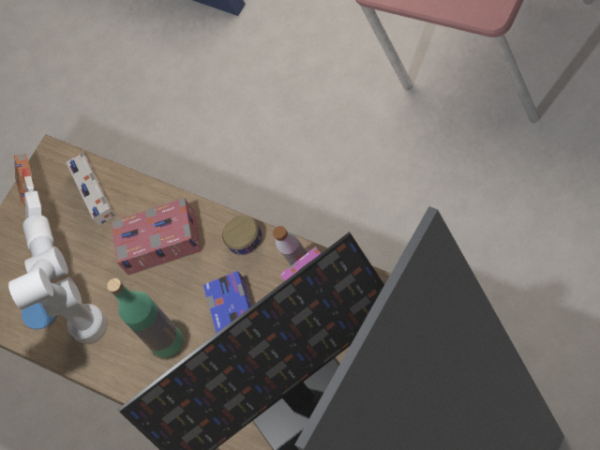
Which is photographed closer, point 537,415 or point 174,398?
point 174,398

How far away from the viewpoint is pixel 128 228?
4421 mm

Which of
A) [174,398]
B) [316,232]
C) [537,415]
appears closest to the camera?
[174,398]

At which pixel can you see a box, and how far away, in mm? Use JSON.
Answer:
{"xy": [90, 188], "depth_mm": 4538}

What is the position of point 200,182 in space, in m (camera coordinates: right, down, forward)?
(-0.276, -0.118, 5.427)

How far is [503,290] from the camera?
498.2cm

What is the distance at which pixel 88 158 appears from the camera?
182.24 inches

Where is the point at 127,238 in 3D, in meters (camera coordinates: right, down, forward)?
(-0.387, 0.031, 4.409)

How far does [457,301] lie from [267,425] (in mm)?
513

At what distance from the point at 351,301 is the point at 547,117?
1413 mm

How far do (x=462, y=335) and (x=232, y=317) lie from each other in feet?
1.77

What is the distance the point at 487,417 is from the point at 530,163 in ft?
3.40

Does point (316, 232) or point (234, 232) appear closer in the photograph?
point (234, 232)

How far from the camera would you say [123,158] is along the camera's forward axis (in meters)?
5.55

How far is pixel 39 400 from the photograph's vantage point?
527.1 cm

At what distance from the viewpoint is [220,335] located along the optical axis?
12.365ft

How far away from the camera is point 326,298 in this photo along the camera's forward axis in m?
3.89

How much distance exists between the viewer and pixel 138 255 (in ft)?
14.37
